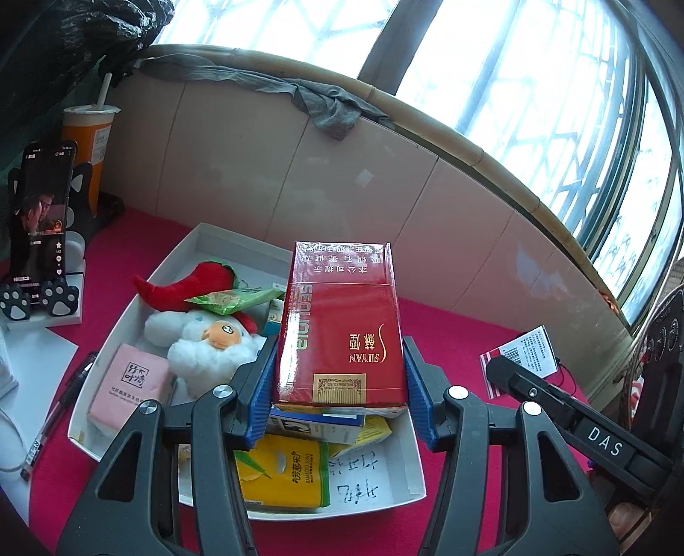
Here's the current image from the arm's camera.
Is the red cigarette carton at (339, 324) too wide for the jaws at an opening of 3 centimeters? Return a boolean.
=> true
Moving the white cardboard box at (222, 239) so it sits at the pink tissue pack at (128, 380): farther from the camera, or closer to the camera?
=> closer
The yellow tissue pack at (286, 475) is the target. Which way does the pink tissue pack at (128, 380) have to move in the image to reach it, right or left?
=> right
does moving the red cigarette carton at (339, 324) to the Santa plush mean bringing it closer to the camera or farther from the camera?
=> farther
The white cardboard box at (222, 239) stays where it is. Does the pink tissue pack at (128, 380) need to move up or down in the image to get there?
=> up
